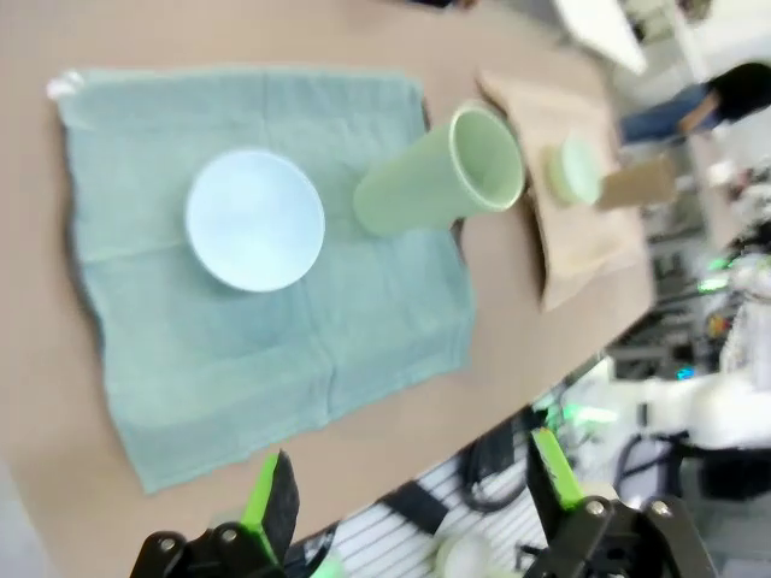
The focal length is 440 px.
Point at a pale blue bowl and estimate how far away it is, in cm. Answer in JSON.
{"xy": [255, 219], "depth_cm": 35.6}
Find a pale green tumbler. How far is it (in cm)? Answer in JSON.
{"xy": [440, 181], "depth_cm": 33.8}
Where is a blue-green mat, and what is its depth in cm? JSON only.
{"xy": [241, 351], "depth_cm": 37.4}
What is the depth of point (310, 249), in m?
0.36
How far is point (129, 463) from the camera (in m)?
0.30
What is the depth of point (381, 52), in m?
0.54
